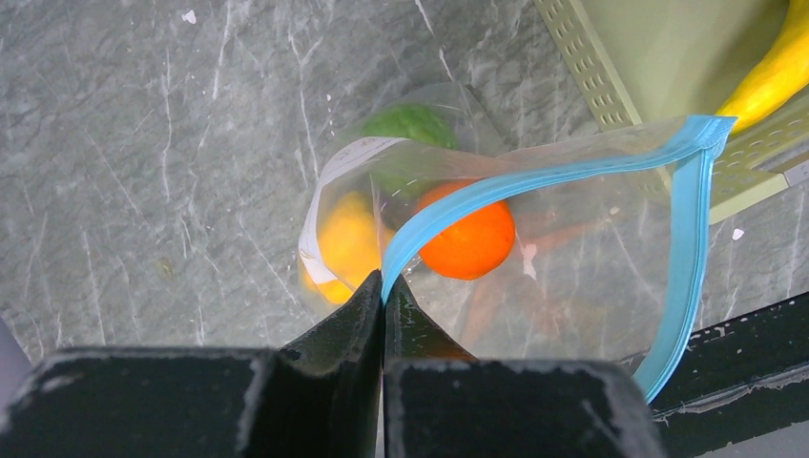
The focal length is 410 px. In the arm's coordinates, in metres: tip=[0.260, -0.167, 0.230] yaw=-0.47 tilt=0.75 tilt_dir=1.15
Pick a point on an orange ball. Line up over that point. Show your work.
Orange ball: pixel (467, 250)
Spot straight below the gripper: (407, 217)
Offset right in the picture: about 0.043 m
Offset up in the picture: about -0.012 m
Picture right, in the arm's axes = (cos(yaw), sin(yaw)) = (cos(-0.47), sin(-0.47)) = (0.892, -0.453)
Picture up, in the arm's axes = (-sin(yaw), cos(yaw)) = (0.453, 0.892)
Move = offset right * picture right + offset up * picture up = 0.043 * (0.892, -0.453) + (-0.012) * (0.453, 0.892) = (0.033, -0.030) m
New position = tip + move = (0.260, -0.167) + (0.033, -0.030) = (0.293, -0.197) m
Distance to move = sqrt(0.033^2 + (-0.030)^2) = 0.045 m
Lined up to begin with (within 0.02 m)? 0.045 >= 0.02, so no
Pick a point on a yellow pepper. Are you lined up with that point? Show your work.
Yellow pepper: pixel (777, 78)
Spot straight below the gripper: (407, 217)
Offset right in the picture: about 0.248 m
Offset up in the picture: about 0.104 m
Picture right, in the arm's axes = (cos(yaw), sin(yaw)) = (cos(-0.47), sin(-0.47)) = (0.892, -0.453)
Picture up, in the arm's axes = (-sin(yaw), cos(yaw)) = (0.453, 0.892)
Move = offset right * picture right + offset up * picture up = 0.248 * (0.892, -0.453) + 0.104 * (0.453, 0.892) = (0.268, -0.020) m
New position = tip + move = (0.260, -0.167) + (0.268, -0.020) = (0.528, -0.187) m
Distance to move = sqrt(0.268^2 + (-0.020)^2) = 0.269 m
Lined up (within 0.02 m)? 0.269 >= 0.02, so no
